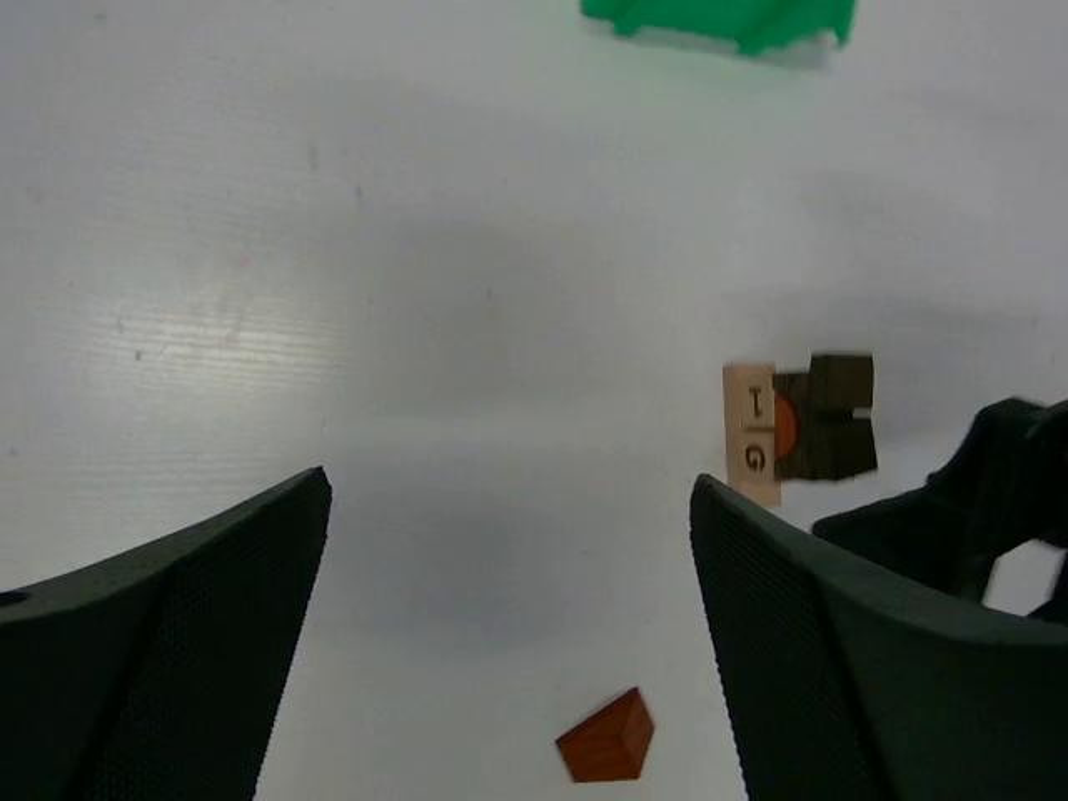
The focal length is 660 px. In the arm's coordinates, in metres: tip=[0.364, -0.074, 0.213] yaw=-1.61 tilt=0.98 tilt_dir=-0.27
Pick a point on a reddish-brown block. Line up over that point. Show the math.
Reddish-brown block: pixel (606, 746)
Going straight down, the gripper lands at: (398, 460)
Gap right in the image ≈ 0.114 m
Gap up in the image ≈ -0.156 m
Image right, in the arm's axes = (cos(yaw), sin(yaw)) = (cos(-1.61), sin(-1.61)) = (-0.039, -0.999)
Image up, in the arm's axes = (-sin(yaw), cos(yaw)) = (0.999, -0.039)
Move = gap right × image right + gap up × image up = 0.114 × (-0.039, -0.999) + (-0.156) × (0.999, -0.039) = (-0.160, -0.108) m
Target = tip + move = (0.364, -0.074) + (-0.160, -0.108) = (0.204, -0.182) m
Distance to move = √((-0.160)² + (-0.108)²) = 0.193 m
Lined up before the move (within 0.02 m)? 0.193 ≥ 0.02, so no
